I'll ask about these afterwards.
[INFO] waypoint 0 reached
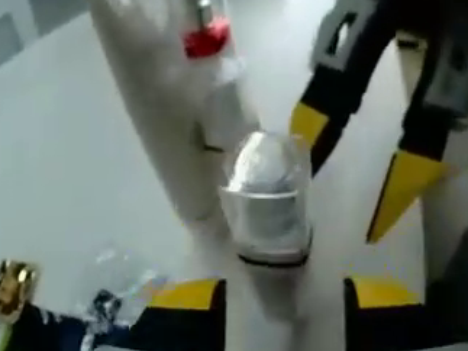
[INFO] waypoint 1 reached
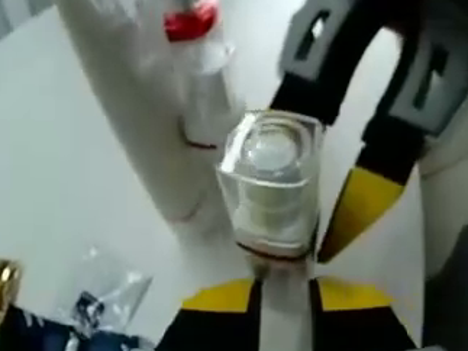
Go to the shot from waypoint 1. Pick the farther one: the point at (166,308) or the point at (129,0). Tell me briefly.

The point at (166,308), it's more distant.

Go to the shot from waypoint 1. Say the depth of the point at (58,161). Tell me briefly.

Roughly 281 millimeters from the viewpoint.

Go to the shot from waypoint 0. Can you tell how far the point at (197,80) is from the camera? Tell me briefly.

150 millimeters.

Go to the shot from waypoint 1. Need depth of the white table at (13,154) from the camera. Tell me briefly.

It's roughly 305 millimeters from the lens.

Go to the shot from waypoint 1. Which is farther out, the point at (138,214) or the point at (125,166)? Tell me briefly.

My answer is the point at (125,166).

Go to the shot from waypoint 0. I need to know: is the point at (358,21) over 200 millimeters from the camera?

No

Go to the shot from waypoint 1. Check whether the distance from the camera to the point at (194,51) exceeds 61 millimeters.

Yes

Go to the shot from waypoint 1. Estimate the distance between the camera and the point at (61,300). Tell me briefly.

I'd say 183 millimeters.

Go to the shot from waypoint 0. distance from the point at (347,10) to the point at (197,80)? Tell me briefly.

My estimate is 86 millimeters.

